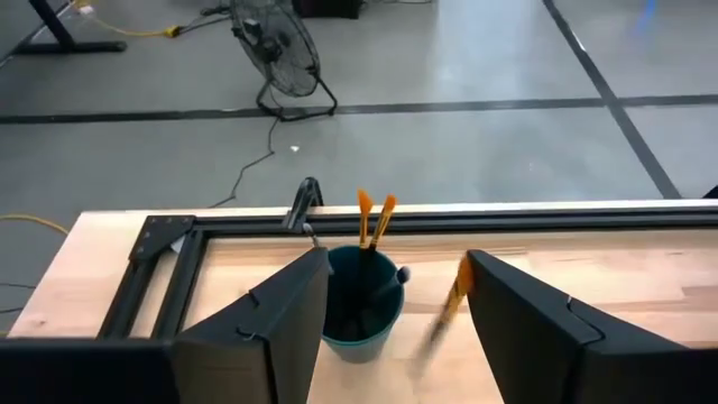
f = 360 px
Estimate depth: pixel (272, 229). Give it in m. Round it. 0.4
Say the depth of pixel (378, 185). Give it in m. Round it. 1.6
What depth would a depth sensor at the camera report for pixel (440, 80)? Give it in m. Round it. 2.1
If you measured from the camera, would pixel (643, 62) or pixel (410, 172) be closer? pixel (410, 172)
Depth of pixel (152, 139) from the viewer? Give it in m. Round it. 1.9
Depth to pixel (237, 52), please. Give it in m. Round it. 2.4
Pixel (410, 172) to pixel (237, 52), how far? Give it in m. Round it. 1.5
